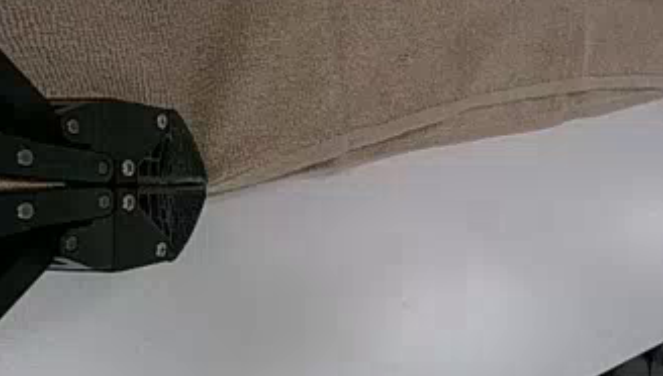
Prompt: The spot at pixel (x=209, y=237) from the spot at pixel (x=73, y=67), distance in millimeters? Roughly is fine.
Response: roughly 104 mm

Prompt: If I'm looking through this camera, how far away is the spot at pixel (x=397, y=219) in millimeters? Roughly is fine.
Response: roughly 287 mm

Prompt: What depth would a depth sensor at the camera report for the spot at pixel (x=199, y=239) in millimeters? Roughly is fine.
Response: roughly 241 mm

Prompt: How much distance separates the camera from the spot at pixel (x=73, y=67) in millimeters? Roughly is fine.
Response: roughly 192 mm

